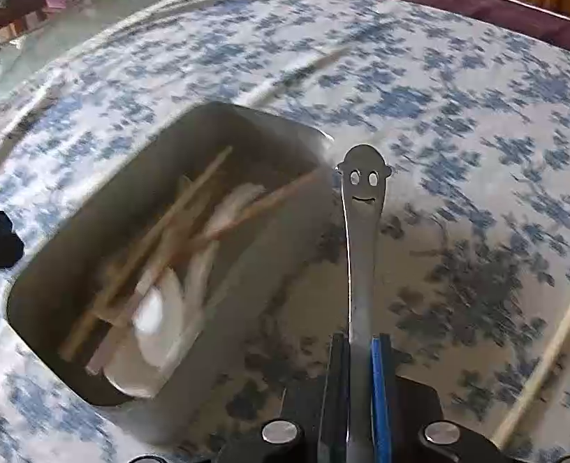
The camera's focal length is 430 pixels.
(1) I'm trying to tell which is farther from the camera, point [117, 440] or point [534, 15].
Solution: Point [534, 15]
(2) Give me the depth of point [161, 185].
Solution: Approx. 297 millimetres
(3) For this image, is the camera closer to point [499, 137] or not, when compared with point [313, 21]?
Solution: Yes
